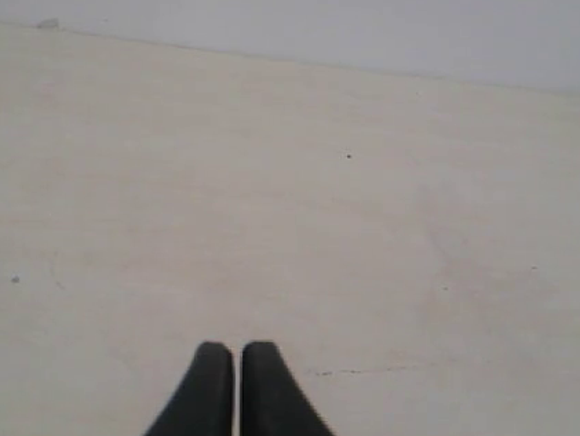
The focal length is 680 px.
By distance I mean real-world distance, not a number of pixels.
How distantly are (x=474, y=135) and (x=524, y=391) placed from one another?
0.964 ft

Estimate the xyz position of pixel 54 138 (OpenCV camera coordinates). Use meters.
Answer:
(-0.179, -0.060, 0.507)

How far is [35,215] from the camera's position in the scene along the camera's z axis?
16.83 inches

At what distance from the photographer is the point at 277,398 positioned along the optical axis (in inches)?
3.76

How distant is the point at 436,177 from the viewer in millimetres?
542

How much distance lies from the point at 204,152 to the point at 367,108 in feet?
0.592

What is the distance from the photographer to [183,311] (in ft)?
1.240

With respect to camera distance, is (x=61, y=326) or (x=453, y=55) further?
(x=453, y=55)

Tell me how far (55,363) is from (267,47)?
43.4 cm

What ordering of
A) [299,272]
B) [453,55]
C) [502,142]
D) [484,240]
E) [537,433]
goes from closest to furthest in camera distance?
[537,433] < [299,272] < [484,240] < [502,142] < [453,55]

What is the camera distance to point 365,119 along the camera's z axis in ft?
2.000

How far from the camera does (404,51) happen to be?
0.681 metres

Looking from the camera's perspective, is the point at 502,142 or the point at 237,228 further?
the point at 502,142

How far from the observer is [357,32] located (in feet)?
2.193

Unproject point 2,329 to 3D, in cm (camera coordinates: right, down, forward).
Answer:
(-15.0, 5.8, 34.7)

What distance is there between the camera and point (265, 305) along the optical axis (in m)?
0.392

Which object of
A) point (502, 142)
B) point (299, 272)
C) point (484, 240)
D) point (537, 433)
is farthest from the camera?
point (502, 142)

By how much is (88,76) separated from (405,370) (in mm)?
397

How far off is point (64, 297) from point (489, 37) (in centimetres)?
48.6

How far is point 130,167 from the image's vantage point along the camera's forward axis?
490mm

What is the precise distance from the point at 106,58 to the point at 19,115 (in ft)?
0.447

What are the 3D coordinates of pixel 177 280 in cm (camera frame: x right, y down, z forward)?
(-6.7, 3.7, 39.8)
